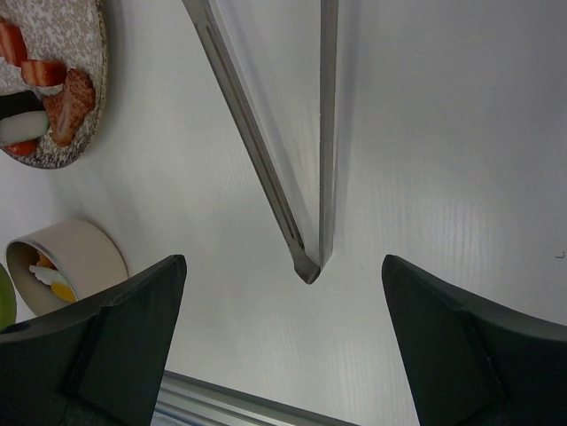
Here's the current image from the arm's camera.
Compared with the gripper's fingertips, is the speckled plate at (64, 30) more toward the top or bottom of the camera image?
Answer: top
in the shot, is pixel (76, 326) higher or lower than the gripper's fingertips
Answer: lower
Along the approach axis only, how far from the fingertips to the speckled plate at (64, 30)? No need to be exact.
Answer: ~9 inches
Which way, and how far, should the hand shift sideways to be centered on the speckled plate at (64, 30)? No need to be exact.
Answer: left: 7 inches
